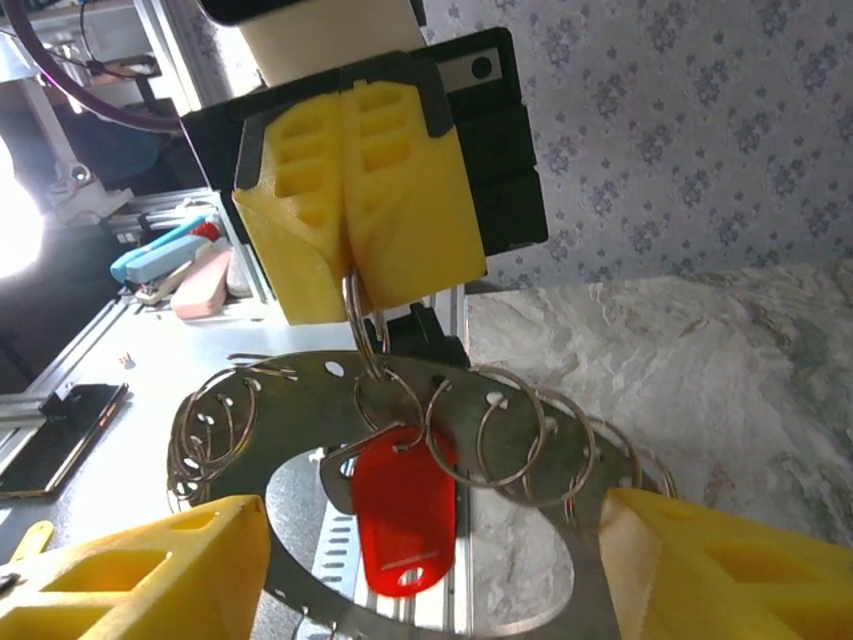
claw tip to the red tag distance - 61 mm
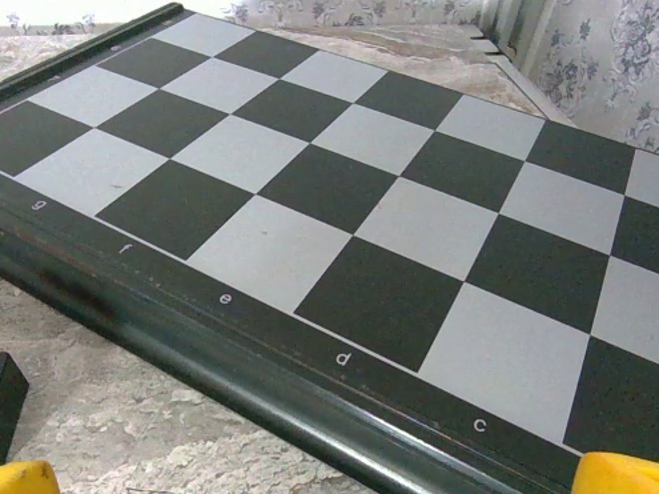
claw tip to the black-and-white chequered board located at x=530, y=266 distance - 114 mm
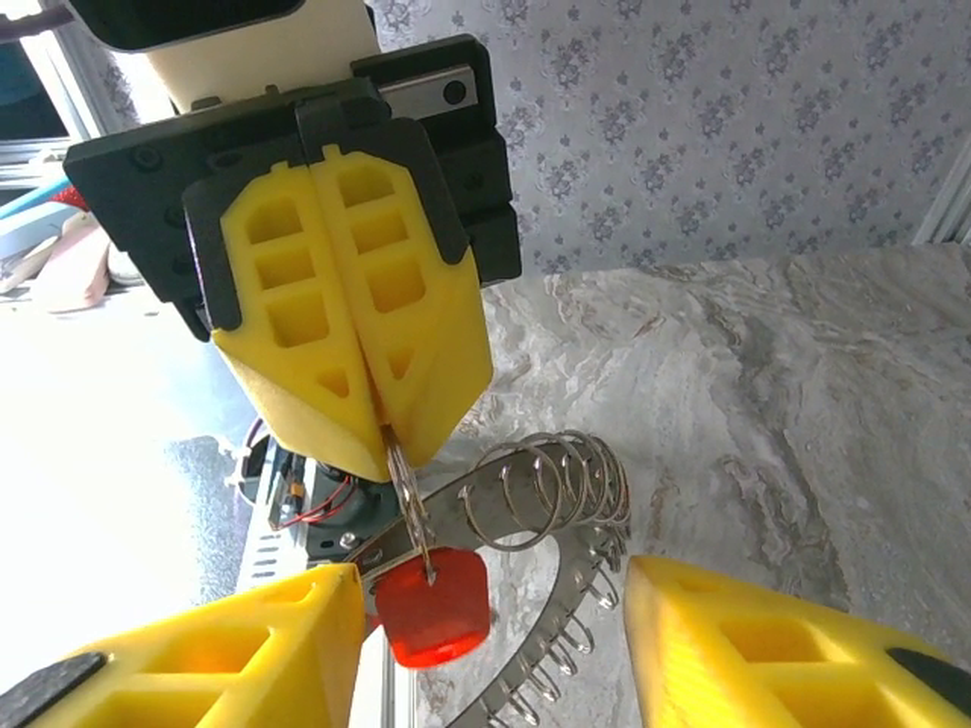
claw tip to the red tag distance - 33 mm
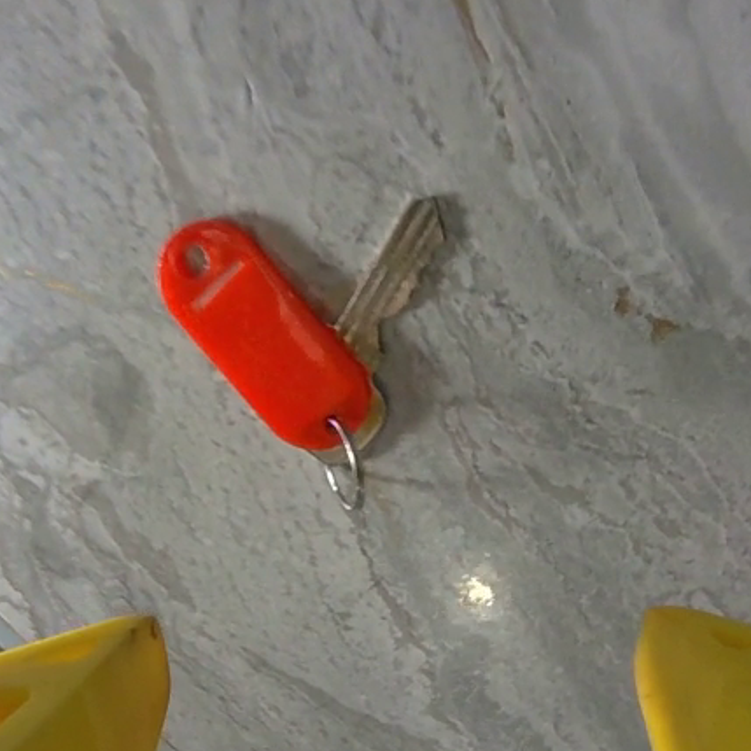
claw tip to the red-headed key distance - 67 mm
